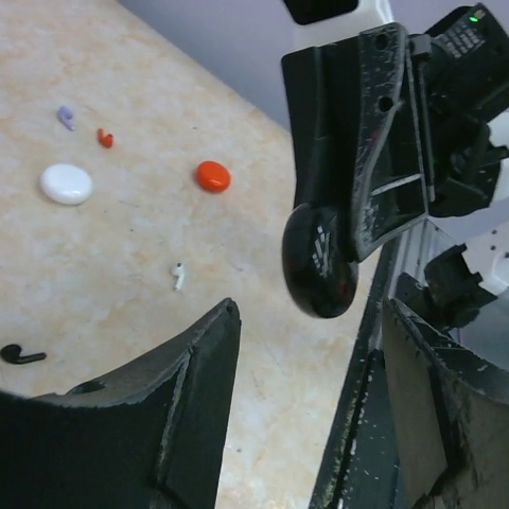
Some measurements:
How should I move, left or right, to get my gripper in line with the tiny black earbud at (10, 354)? left
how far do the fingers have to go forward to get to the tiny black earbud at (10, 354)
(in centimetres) ~6.6 centimetres
